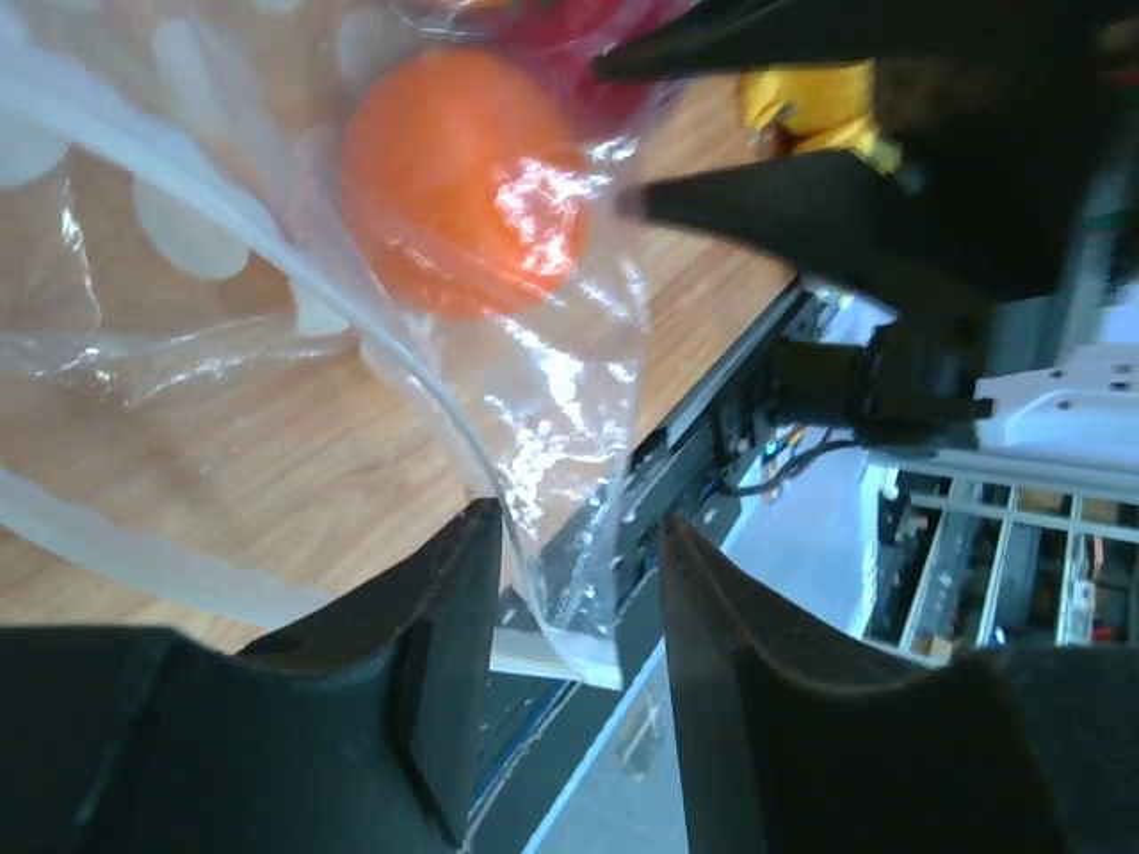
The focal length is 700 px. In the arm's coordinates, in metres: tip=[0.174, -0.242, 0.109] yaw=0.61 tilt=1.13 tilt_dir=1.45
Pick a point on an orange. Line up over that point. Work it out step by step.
Orange: pixel (465, 187)
Spot straight below the gripper: (296, 461)
Error right in the picture ≈ 0.017 m
Error up in the picture ≈ 0.077 m
Picture right, in the arm's axes = (cos(yaw), sin(yaw)) = (cos(0.61), sin(0.61)) = (0.820, 0.573)
Picture up, in the arm's axes = (-sin(yaw), cos(yaw)) = (-0.573, 0.820)
Move = error right × picture right + error up × picture up = 0.017 × (0.820, 0.573) + 0.077 × (-0.573, 0.820) = (-0.030, 0.073) m
Target = tip + move = (0.174, -0.242) + (-0.030, 0.073) = (0.144, -0.169) m
Distance to move = √((-0.030)² + 0.073²) = 0.079 m
Lined up before moving (within 0.02 m)? 0.079 ≥ 0.02, so no
